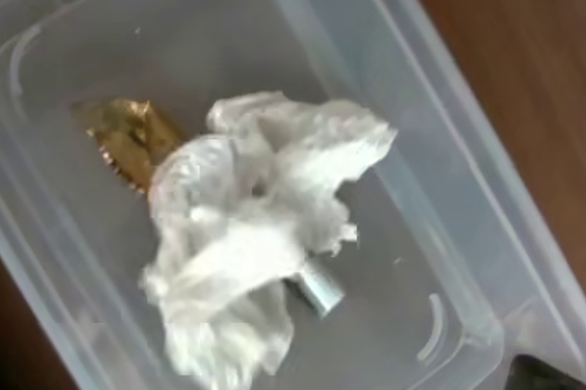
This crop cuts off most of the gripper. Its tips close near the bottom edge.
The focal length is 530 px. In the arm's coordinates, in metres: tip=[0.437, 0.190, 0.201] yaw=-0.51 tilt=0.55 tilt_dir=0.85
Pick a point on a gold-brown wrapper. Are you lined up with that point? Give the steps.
Gold-brown wrapper: at (133, 131)
Where the gripper would land: (207, 294)
Offset right in the picture ~ -0.042 m
Offset up in the picture ~ 0.087 m
Picture right, in the arm's axes = (cos(yaw), sin(yaw)) = (cos(-0.51), sin(-0.51)) = (0.873, -0.488)
Picture up, in the arm's axes = (-sin(yaw), cos(yaw)) = (0.488, 0.873)
Move = offset right * picture right + offset up * picture up = -0.042 * (0.873, -0.488) + 0.087 * (0.488, 0.873) = (0.006, 0.096) m
New position = tip + move = (0.437, 0.190) + (0.006, 0.096) = (0.443, 0.286) m
Distance to move = sqrt(0.006**2 + 0.096**2) = 0.096 m
Lined up (within 0.02 m)? 0.096 >= 0.02, so no
